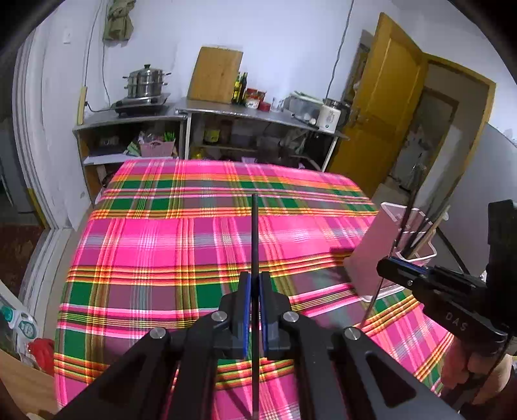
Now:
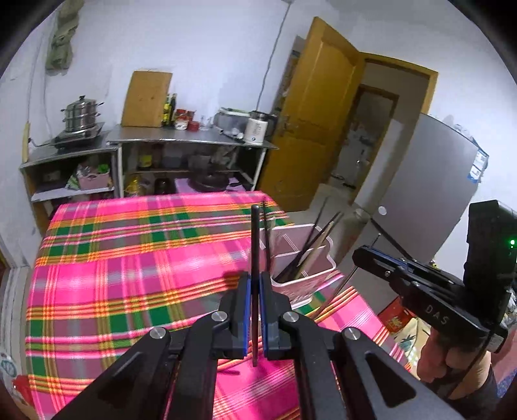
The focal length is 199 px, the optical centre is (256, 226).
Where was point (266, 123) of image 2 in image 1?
[339, 112]
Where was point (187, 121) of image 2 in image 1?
[258, 100]
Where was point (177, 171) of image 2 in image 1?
[245, 150]
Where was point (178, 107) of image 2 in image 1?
[248, 86]
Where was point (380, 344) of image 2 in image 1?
[449, 342]
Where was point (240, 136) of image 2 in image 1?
[312, 121]
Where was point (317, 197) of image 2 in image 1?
[375, 196]
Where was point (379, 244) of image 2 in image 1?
[438, 249]
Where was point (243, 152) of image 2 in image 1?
[311, 140]
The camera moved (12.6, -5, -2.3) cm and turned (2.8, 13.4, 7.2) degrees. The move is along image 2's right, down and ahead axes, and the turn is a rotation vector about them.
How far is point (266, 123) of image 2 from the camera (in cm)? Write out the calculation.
Match in image 1: (339, 112)
Lens distortion: too large to triangulate
Depth by eye ≈ 125.6 cm
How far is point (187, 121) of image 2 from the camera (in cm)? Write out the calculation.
Match in image 1: (258, 100)
Lens distortion: too large to triangulate
Depth by eye ≈ 128.2 cm
